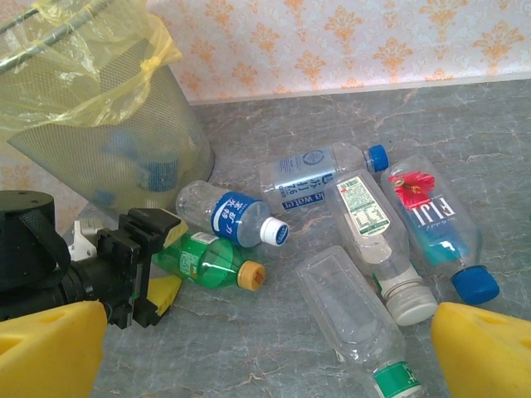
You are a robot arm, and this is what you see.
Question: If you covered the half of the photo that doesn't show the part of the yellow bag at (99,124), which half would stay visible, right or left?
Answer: left

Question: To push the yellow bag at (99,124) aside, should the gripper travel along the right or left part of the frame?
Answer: left

